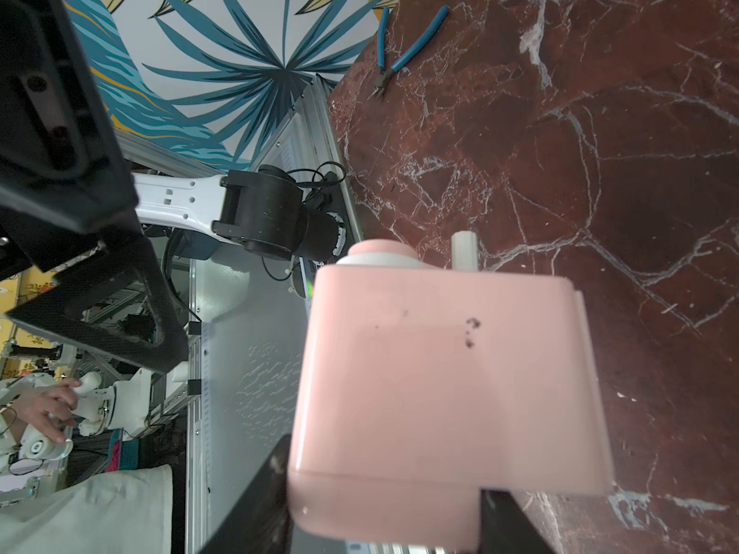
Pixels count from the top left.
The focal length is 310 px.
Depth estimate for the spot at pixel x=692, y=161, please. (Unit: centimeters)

19.6 centimetres.

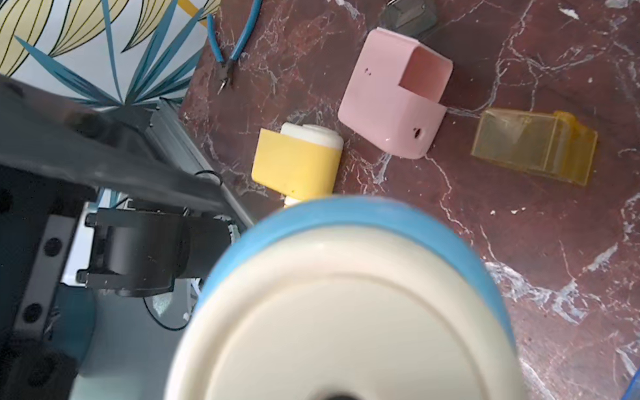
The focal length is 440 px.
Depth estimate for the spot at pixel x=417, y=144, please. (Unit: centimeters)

33.1 centimetres.

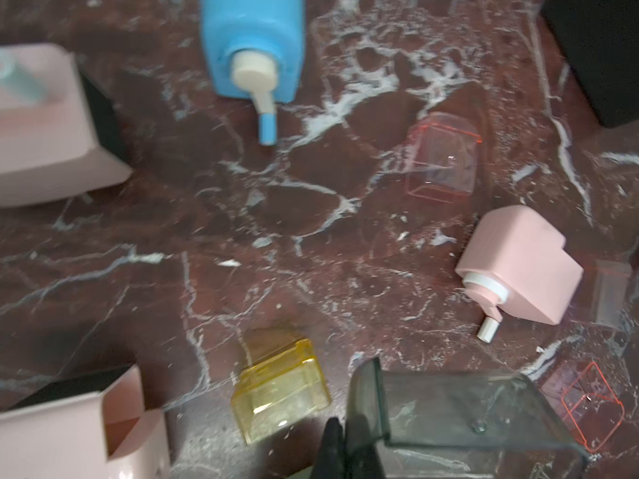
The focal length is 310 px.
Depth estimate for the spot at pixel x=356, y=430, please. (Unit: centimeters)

8.2 centimetres.

